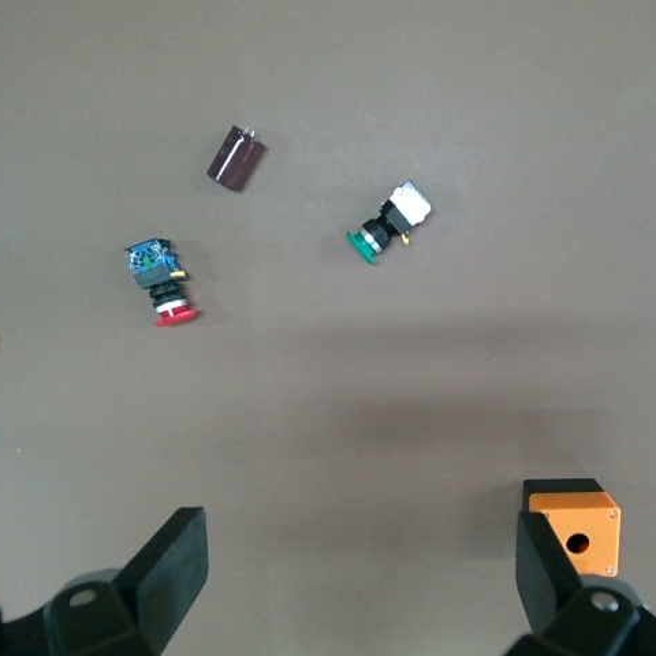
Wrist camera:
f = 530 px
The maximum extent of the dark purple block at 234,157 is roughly 55 millimetres.
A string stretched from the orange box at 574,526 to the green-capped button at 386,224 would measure 329 millimetres.
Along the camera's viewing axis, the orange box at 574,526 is 489 millimetres out.
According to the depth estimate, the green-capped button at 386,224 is 481 millimetres from the camera.
